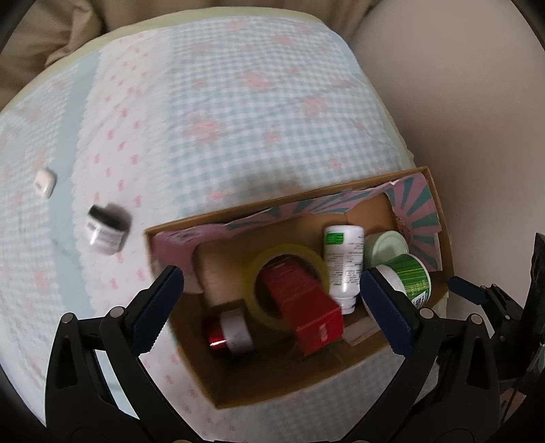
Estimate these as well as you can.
Q1. Work out whether the green-striped jar at pixel x=410, y=276 or the white bottle at pixel x=342, y=266 is the more distant one.
A. the green-striped jar
B. the white bottle
A1. B. the white bottle

Q2. Work out whether the red carton at pixel x=303, y=307 or point x=301, y=119 is the more distant one.
A. the red carton at pixel x=303, y=307
B. point x=301, y=119
A2. B. point x=301, y=119

Q3. Work out whether the cloth-covered table at pixel x=259, y=102 or the pale green lid at pixel x=387, y=245 is the more distant one.
A. the cloth-covered table
B. the pale green lid
A3. A. the cloth-covered table

Q4. Work out whether the yellow tape roll at pixel x=286, y=250 or point x=296, y=89 is the more distant one.
A. the yellow tape roll at pixel x=286, y=250
B. point x=296, y=89
A4. B. point x=296, y=89

Q5. Work out whether point x=318, y=266 or point x=318, y=150 is the more distant one.
A. point x=318, y=266
B. point x=318, y=150
A5. B. point x=318, y=150

Q6. Work out whether point x=189, y=301 or point x=321, y=74 is the more distant one.
A. point x=321, y=74
B. point x=189, y=301
A6. A. point x=321, y=74

Q7. How much distance separates the camera from point x=273, y=197?
A. 163 millimetres
B. 269 millimetres
A7. B. 269 millimetres

